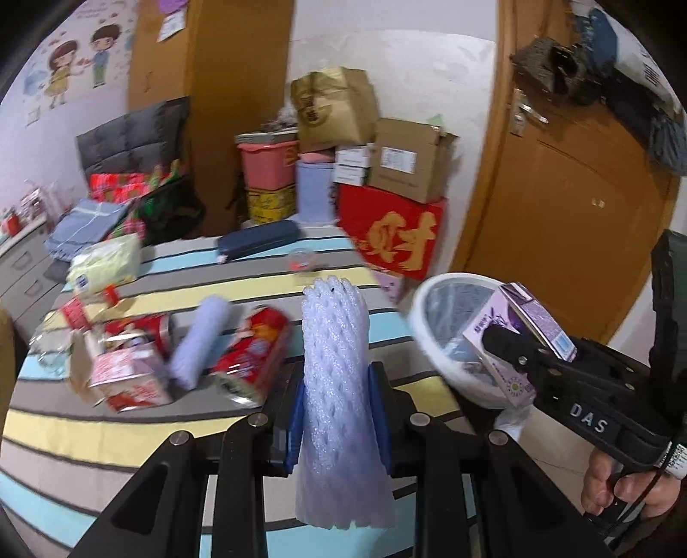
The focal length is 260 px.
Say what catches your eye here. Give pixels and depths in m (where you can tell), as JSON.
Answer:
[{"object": "small clear cup", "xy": [303, 260]}, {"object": "white foam net sleeve", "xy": [337, 386]}, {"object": "striped table", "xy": [129, 434]}, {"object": "red-and-white carton", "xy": [129, 380], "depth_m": 0.159}]

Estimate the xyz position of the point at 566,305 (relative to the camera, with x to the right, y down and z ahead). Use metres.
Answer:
(0.953, 0.019, 0.812)

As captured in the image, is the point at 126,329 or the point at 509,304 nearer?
the point at 509,304

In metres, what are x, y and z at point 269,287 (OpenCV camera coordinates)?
(-0.094, -0.017, 0.342)

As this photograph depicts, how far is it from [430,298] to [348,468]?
0.34 meters

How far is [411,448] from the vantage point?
67mm

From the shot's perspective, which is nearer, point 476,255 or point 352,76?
point 352,76

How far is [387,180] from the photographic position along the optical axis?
0.84m

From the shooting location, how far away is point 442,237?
1017mm

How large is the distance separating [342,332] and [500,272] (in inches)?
41.27

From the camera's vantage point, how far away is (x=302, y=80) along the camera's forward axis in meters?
0.67

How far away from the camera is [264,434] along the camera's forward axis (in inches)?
2.81

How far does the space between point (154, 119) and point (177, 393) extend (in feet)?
2.64

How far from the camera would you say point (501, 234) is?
2.775 feet

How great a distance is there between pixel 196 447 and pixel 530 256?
110.6cm

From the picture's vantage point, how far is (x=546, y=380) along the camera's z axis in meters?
0.08

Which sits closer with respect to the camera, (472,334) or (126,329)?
(472,334)

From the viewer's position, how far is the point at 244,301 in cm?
31.8
